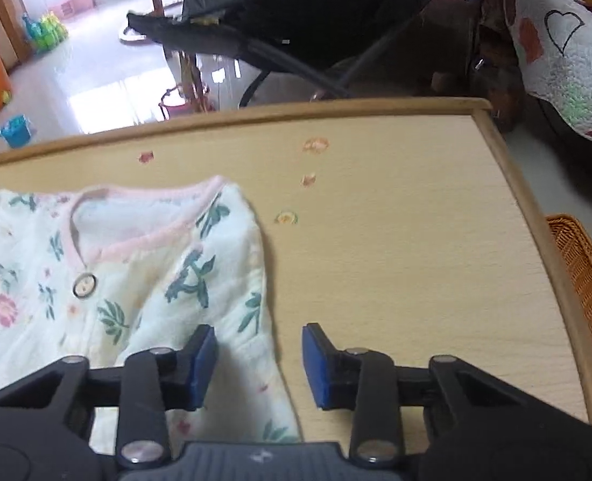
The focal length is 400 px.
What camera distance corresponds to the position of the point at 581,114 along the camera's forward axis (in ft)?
2.085

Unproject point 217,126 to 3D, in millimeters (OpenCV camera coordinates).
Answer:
(-64, -94, 315)

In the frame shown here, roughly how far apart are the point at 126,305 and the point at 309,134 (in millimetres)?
186

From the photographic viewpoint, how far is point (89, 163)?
12.19 inches

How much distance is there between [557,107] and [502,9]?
33.9 centimetres

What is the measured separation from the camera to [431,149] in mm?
271

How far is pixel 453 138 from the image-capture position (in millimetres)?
278

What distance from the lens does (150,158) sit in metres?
0.299

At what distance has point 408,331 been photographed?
0.601ft

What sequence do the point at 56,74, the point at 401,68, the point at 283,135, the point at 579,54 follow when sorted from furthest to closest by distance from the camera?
the point at 56,74 → the point at 401,68 → the point at 579,54 → the point at 283,135

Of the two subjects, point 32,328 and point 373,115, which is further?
point 373,115

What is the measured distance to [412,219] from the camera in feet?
0.757

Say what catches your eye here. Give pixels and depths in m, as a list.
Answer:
- table (400, 223): 0.229 m

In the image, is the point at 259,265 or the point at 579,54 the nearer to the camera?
the point at 259,265

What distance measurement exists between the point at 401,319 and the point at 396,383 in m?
0.114

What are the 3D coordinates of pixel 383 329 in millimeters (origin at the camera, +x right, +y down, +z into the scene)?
(43, 42, 186)

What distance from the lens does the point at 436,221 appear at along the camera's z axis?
0.227 m

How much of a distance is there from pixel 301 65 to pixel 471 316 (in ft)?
1.941
